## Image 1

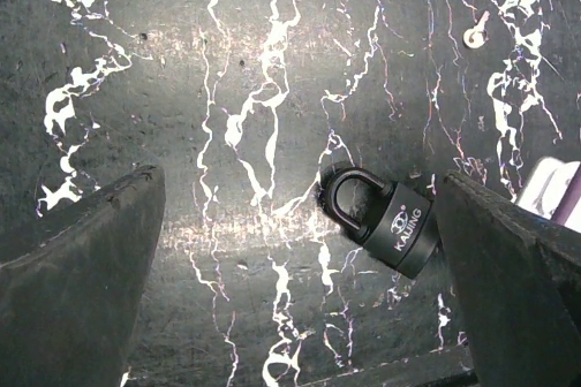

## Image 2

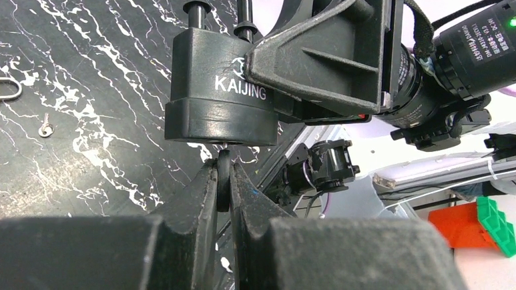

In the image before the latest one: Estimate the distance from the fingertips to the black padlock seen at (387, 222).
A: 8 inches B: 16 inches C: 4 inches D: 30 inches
A
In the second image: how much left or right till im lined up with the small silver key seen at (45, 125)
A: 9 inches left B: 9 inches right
A
